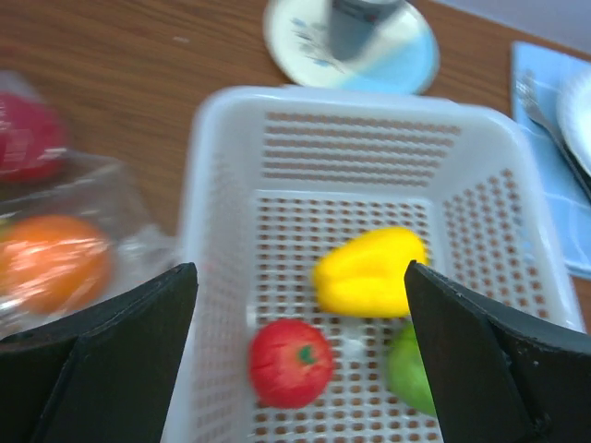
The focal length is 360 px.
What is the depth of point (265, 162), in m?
0.33
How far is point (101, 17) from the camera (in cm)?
41.0
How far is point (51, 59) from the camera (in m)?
0.38
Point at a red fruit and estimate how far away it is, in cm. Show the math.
Position in the image: (290, 365)
Opposite edges: (291, 319), (291, 408)
Size in the image = 408 - 319 = 89 px
Real size ~ 6.1 cm
Depth = focal length * real size / size in the image = 360 * 6.1 / 89 = 24.7 cm
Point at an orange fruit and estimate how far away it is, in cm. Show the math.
Position in the image: (56, 265)
Opposite edges: (55, 215), (55, 311)
Size in the image = 311 - 215 = 96 px
Real size ~ 7.6 cm
Depth = focal length * real size / size in the image = 360 * 7.6 / 96 = 28.5 cm
